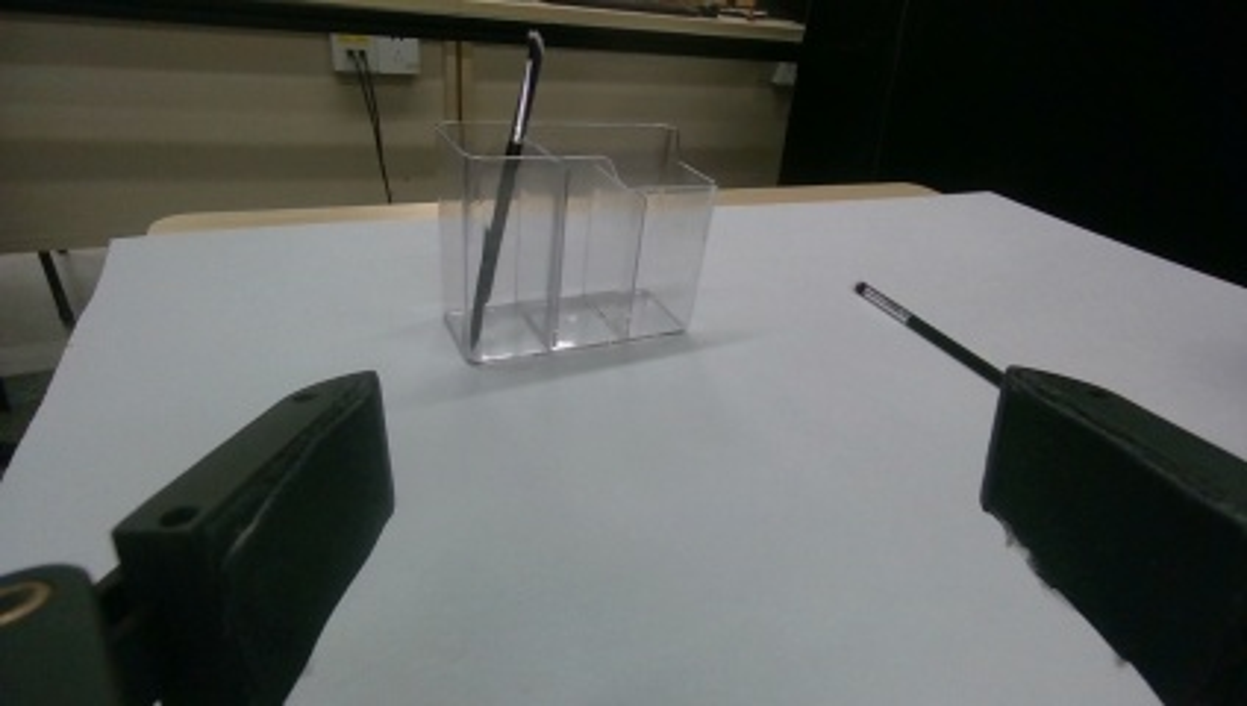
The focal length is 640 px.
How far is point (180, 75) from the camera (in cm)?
118.3
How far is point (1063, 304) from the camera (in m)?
0.458
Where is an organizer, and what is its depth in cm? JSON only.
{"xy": [613, 204], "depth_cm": 29.3}
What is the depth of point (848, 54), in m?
1.419
